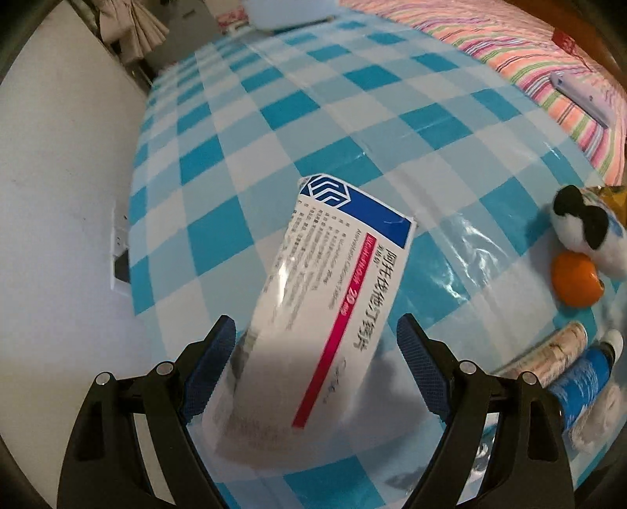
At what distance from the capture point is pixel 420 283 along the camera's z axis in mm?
146

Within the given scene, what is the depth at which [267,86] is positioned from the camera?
0.26 meters

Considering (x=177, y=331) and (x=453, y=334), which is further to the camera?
(x=177, y=331)

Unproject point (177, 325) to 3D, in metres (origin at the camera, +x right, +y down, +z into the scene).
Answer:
(-0.116, 0.057, 0.174)

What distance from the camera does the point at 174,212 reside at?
21.8 cm

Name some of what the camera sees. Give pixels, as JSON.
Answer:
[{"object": "medicine box", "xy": [313, 313]}]

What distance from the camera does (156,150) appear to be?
278 mm

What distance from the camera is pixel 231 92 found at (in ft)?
0.92

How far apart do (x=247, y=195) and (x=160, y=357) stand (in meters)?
0.17

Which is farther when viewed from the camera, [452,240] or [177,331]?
[177,331]

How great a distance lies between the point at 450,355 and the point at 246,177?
0.21 meters

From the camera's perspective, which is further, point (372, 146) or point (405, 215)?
point (372, 146)

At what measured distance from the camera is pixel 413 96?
20.4cm

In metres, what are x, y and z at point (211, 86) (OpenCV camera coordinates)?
(-0.180, -0.298, 0.313)

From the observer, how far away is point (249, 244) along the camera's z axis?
7.22 inches

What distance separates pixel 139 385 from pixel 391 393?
13.4 centimetres

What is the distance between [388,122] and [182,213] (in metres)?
0.22

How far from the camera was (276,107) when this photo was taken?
0.24m
